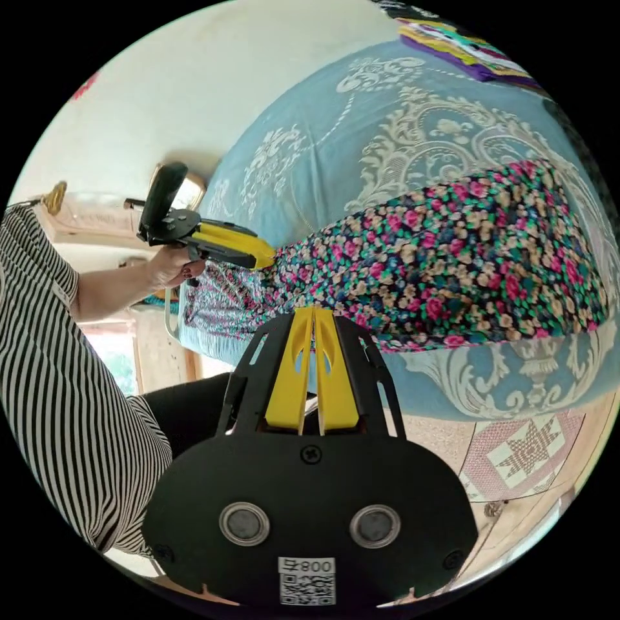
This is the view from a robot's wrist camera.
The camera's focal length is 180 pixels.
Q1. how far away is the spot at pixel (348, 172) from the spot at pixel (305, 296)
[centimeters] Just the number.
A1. 19.7

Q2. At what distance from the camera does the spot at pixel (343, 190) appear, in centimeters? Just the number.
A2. 22.2

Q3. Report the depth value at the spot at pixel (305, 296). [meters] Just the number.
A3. 0.245

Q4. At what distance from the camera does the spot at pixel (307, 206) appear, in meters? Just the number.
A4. 0.269

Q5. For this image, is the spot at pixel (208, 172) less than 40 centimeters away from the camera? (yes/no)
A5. No

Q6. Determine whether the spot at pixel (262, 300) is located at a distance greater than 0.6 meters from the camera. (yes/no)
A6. No

